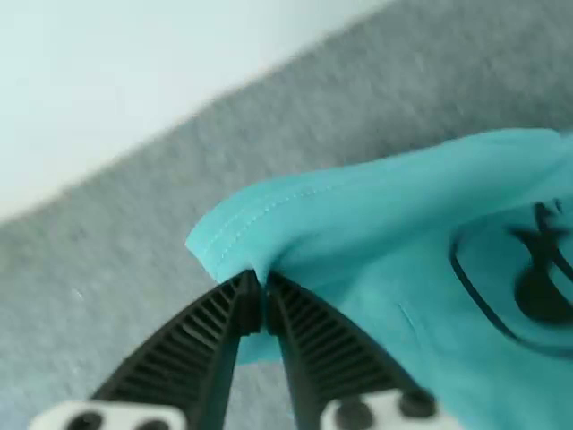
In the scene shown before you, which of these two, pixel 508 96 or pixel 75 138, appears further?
pixel 75 138

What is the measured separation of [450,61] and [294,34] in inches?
4.85

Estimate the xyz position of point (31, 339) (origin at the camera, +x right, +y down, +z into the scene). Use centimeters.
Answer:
(-22.8, 11.1, 36.4)

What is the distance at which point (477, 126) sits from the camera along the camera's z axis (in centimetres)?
26.2

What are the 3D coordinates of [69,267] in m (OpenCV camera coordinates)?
(-0.197, 0.047, 0.371)

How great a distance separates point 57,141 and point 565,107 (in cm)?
38.5

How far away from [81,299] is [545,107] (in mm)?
381

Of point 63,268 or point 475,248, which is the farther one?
point 63,268

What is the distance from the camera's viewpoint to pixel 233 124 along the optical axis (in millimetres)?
344

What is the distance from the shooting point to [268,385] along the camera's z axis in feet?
0.88

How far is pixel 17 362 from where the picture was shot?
0.36 m

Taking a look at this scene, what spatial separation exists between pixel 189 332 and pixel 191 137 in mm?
284

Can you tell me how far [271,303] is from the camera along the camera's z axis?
0.12m

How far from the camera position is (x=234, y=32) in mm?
311

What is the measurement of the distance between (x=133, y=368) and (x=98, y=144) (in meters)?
0.33

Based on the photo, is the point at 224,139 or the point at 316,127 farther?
the point at 224,139

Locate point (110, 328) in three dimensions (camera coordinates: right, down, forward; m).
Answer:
(-0.143, 0.092, 0.332)

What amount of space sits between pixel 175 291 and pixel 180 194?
82mm

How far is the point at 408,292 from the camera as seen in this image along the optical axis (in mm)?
219

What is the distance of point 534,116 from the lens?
0.819ft

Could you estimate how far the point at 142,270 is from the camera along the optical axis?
13.26 inches

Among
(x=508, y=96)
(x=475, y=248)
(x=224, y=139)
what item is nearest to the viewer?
(x=475, y=248)

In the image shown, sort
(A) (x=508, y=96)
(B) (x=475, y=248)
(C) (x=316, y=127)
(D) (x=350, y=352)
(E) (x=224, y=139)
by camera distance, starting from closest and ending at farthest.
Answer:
(D) (x=350, y=352) → (B) (x=475, y=248) → (A) (x=508, y=96) → (C) (x=316, y=127) → (E) (x=224, y=139)
